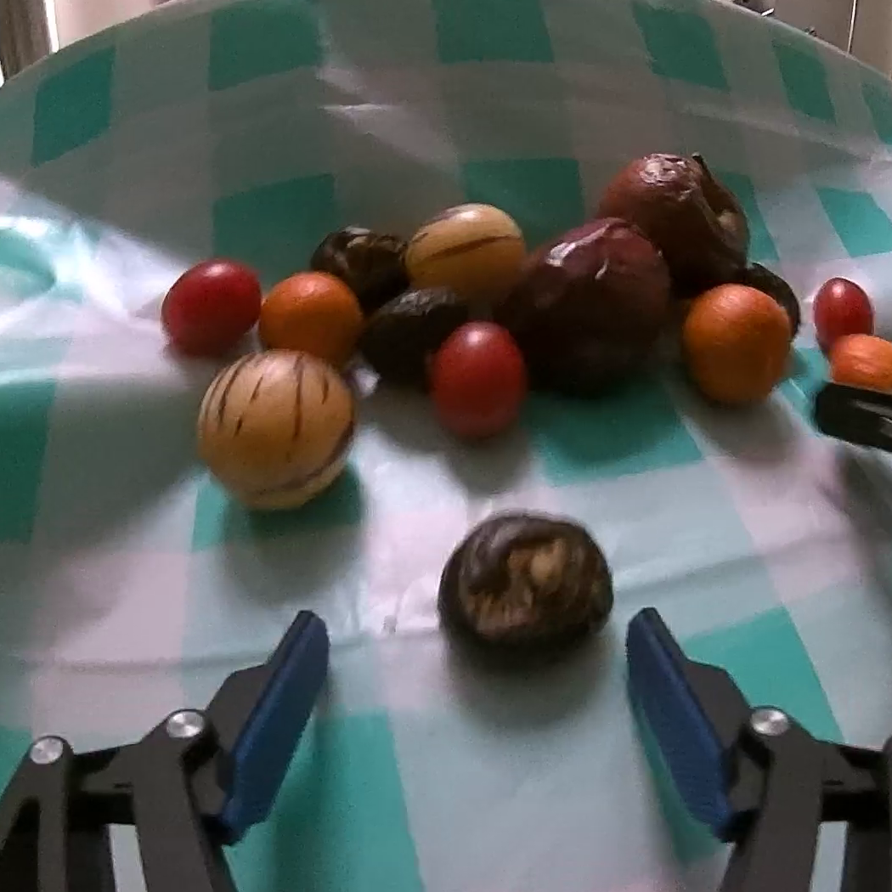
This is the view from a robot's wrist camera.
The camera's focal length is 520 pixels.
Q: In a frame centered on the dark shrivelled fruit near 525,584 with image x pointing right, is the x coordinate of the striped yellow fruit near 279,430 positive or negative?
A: negative
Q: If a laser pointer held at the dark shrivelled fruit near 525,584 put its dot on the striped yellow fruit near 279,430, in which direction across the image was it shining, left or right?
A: left
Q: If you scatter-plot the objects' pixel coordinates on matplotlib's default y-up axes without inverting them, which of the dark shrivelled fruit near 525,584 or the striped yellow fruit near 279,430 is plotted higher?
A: the dark shrivelled fruit
